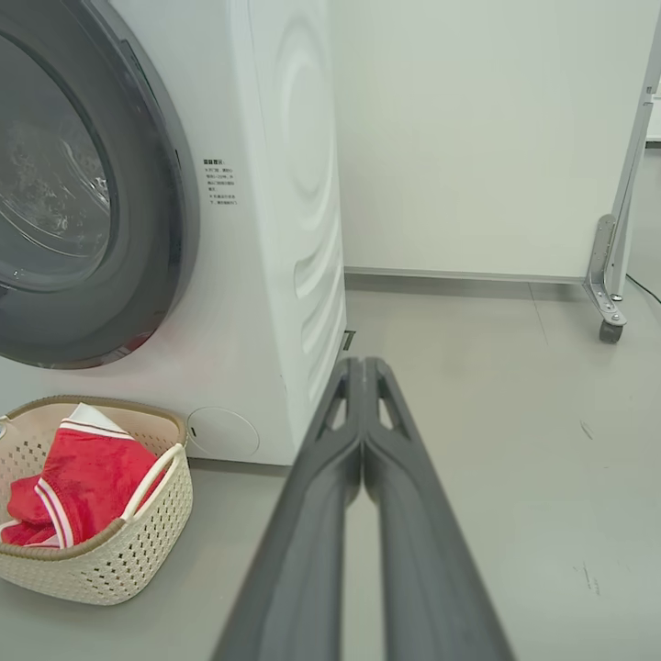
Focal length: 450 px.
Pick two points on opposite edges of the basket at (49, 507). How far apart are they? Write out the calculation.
Real size ~ 24.2 cm
Edges: (29, 588), (77, 397)
Size in pixels = sqrt((77 - 29)**2 + (588 - 397)**2) = 197 px
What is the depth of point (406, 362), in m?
0.917
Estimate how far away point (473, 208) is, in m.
0.975
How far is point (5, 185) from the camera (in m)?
0.518
